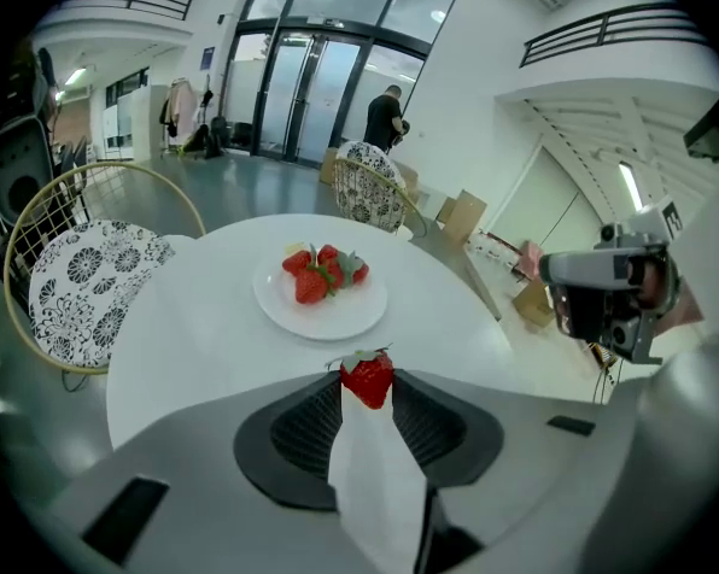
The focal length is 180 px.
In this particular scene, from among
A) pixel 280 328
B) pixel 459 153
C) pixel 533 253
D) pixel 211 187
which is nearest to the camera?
pixel 280 328

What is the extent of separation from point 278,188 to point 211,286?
2.709 m

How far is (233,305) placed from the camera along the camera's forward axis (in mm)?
160

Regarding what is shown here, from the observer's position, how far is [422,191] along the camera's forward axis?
110.47 inches

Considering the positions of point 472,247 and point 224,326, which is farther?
point 472,247

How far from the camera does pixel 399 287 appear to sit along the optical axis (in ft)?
0.846

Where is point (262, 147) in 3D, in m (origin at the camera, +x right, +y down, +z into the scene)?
(-1.969, -2.770, 2.850)

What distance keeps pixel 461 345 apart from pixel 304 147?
3.941m

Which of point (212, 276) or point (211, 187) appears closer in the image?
point (212, 276)

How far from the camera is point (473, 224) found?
300.7 cm

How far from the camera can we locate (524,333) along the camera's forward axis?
199.2 centimetres

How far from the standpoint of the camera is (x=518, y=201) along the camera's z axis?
2671 mm

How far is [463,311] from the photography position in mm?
265

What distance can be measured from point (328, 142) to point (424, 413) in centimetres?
381.8

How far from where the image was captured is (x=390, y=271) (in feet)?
0.910

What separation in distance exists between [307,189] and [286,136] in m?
1.468

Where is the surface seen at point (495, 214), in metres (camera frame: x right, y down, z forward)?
(2.658, -1.431, 2.898)

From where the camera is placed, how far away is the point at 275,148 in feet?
9.403

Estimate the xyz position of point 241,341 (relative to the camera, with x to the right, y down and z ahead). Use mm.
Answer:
(-103, 48, 141)

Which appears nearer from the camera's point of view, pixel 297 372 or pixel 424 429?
pixel 424 429

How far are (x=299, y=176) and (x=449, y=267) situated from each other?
2.798 metres

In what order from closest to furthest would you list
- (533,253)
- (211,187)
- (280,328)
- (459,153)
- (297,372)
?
1. (297,372)
2. (280,328)
3. (211,187)
4. (459,153)
5. (533,253)

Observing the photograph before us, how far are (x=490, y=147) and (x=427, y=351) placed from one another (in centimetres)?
377.2
